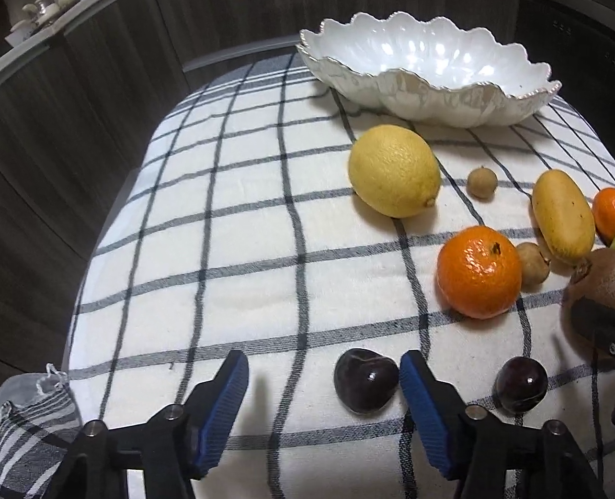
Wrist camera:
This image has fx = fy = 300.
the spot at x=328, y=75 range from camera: 22.4 centimetres.
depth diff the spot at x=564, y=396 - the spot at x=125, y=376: -4.7 centimetres.
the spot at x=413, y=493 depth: 9.1 centimetres.
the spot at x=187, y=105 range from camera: 35.3 centimetres.
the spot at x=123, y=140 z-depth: 90.0 centimetres.
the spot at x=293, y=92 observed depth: 31.6 centimetres.
